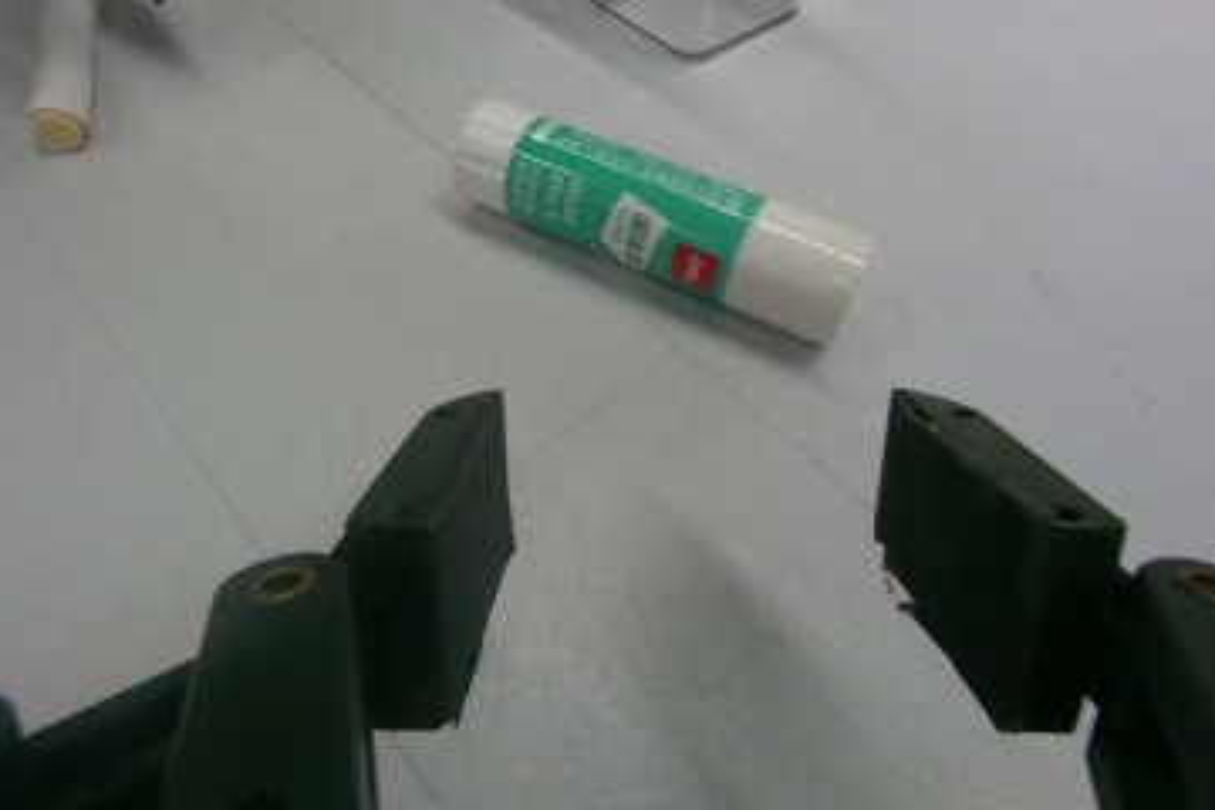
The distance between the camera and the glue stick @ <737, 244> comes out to 6.1 inches.
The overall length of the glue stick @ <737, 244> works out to 3.7 inches.
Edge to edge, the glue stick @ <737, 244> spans 1.0 inches.
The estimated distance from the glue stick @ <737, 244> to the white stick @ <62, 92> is 7.0 inches.
